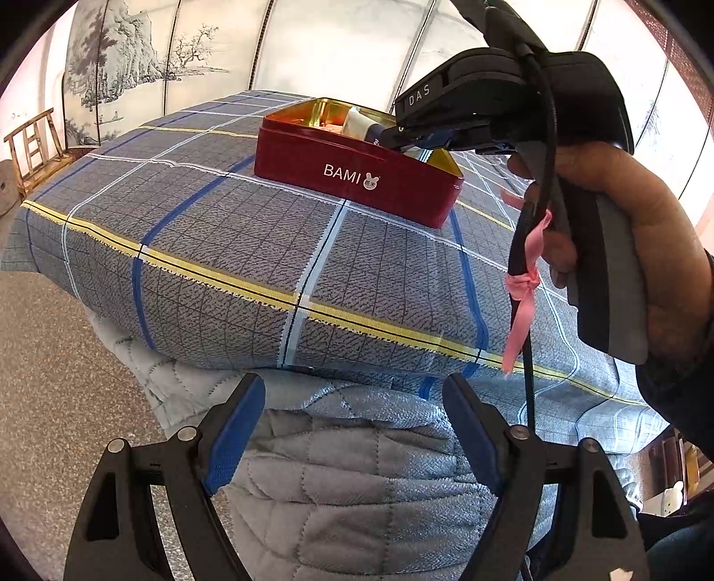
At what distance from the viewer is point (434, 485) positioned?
0.123 meters

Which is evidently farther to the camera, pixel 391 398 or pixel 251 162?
pixel 251 162

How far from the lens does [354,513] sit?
0.115 m

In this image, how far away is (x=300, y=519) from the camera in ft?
0.396

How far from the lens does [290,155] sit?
0.624ft

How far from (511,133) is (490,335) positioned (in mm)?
115

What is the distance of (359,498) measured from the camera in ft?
0.396

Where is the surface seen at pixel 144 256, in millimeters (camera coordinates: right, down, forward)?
(-125, -28, 126)

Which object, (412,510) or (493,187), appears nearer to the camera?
(412,510)

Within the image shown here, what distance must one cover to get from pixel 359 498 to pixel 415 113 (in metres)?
0.209

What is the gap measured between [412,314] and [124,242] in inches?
7.24

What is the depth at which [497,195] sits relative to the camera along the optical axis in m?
0.397

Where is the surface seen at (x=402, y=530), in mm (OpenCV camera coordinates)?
(24, 115, 103)

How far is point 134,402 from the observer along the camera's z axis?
1.807ft

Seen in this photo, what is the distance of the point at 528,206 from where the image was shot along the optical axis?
9.3cm

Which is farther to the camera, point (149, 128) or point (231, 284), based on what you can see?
point (149, 128)

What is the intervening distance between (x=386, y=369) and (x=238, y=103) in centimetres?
56.5

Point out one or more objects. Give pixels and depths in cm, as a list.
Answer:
- quilted padding [348,469]: 14.3 cm
